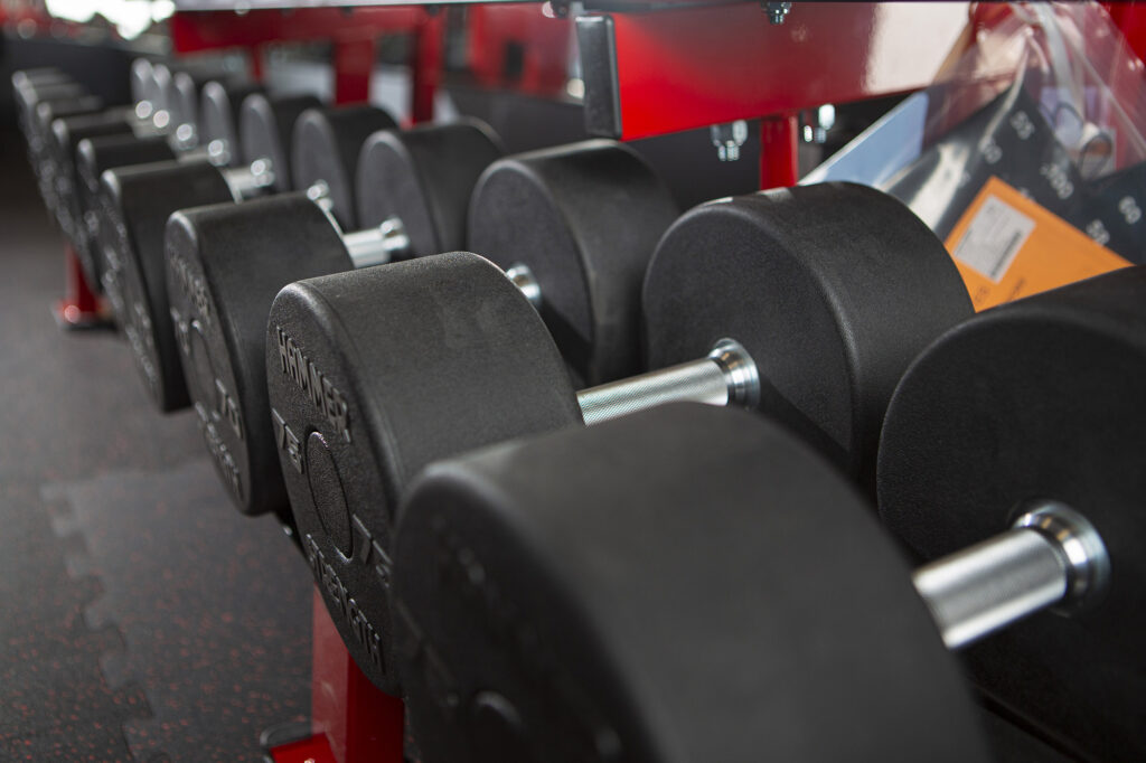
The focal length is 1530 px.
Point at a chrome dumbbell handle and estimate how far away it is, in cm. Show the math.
Pixel: (1015, 575)
Endpoints: (928, 608), (1102, 543)
Apparent size = √((1102 - 928)² + (608 - 543)²) = 186 px
Actual size ≈ 7.7 cm
Distance = focal length · actual size / apparent size = 1530 · 7.7 / 186 = 63.3 cm
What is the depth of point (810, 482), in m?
0.550
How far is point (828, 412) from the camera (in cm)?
80.2
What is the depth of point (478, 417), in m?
0.662
